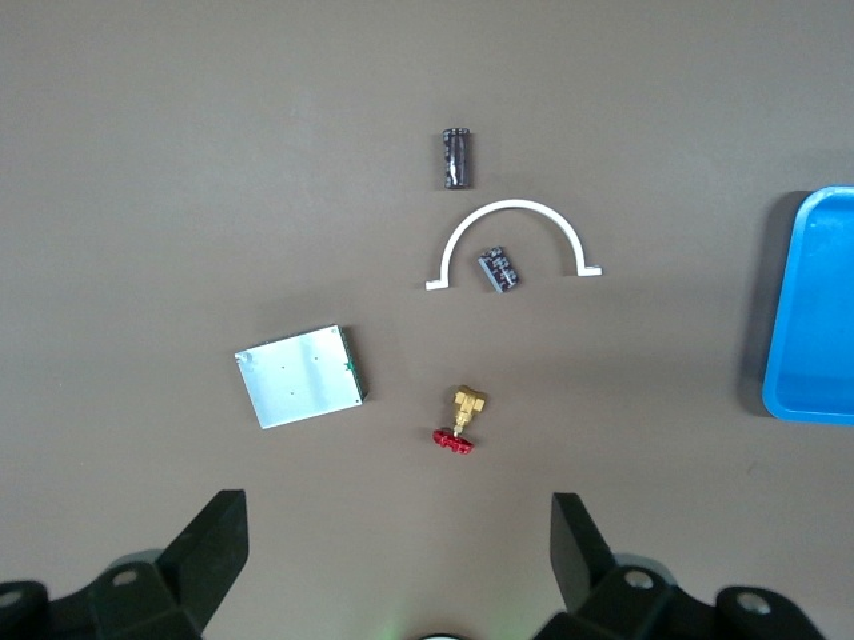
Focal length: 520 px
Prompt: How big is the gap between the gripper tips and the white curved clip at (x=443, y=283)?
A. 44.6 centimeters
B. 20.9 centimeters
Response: A. 44.6 centimeters

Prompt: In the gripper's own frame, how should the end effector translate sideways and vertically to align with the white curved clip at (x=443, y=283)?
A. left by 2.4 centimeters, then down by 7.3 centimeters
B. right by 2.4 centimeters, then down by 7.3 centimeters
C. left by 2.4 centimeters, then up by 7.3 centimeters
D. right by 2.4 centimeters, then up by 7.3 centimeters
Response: D. right by 2.4 centimeters, then up by 7.3 centimeters

